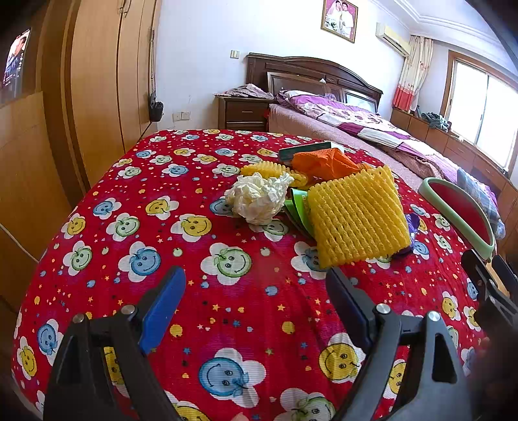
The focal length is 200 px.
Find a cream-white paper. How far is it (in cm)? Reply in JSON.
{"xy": [256, 198], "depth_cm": 16.1}
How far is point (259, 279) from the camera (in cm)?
14.1
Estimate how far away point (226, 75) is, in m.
1.59
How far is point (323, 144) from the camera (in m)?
0.24
